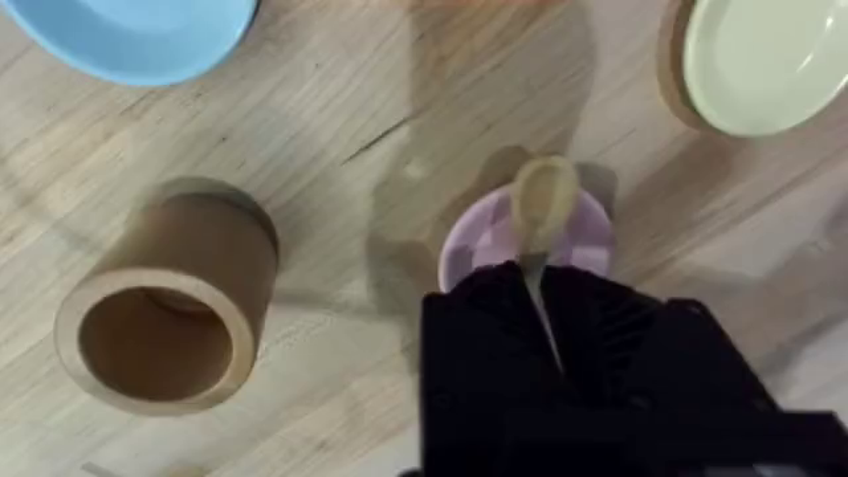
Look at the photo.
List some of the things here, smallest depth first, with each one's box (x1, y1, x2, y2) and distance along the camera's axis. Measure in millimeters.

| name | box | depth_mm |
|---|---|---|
| blue plate | [0, 0, 257, 86] | 157 |
| brown wooden cup | [54, 180, 278, 415] | 191 |
| pale green plate | [684, 0, 848, 136] | 194 |
| pink plate | [439, 187, 613, 293] | 207 |

